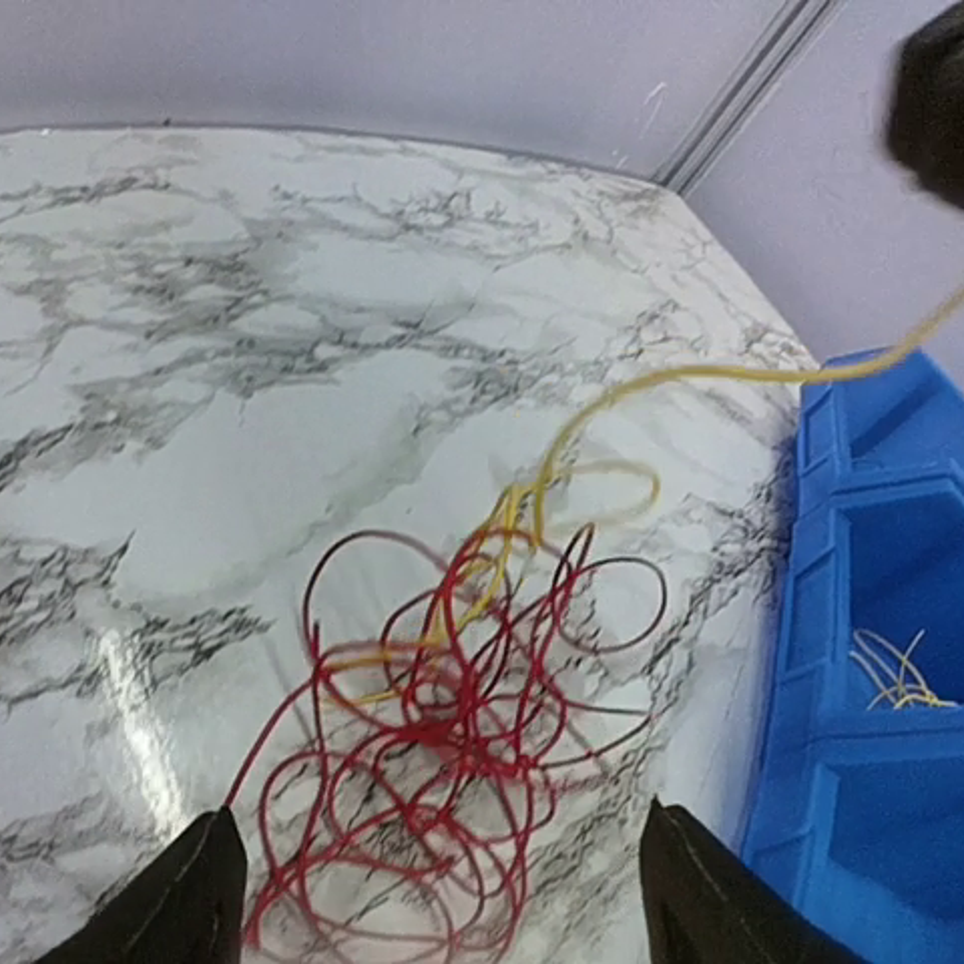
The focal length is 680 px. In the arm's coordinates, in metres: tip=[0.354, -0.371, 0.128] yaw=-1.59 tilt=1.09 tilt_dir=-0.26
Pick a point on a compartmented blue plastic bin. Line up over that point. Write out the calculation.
Compartmented blue plastic bin: pixel (908, 828)
Spot straight below the gripper: (283, 875)
Offset right in the image ≈ 0.249 m
Offset up in the image ≈ -0.002 m
Image right, in the arm's axes = (cos(yaw), sin(yaw)) = (cos(-1.59), sin(-1.59)) = (-0.019, -1.000)
Image up, in the arm's axes = (-sin(yaw), cos(yaw)) = (1.000, -0.019)
Move = offset right · image right + offset up · image up = 0.249 · (-0.019, -1.000) + (-0.002) · (1.000, -0.019) = (-0.007, -0.249) m
Target = tip + move = (0.354, -0.371) + (-0.007, -0.249) = (0.347, -0.620) m
Length of the move = √((-0.007)² + (-0.249)²) = 0.249 m
Lined up to begin with (within 0.02 m)? 0.249 ≥ 0.02, so no
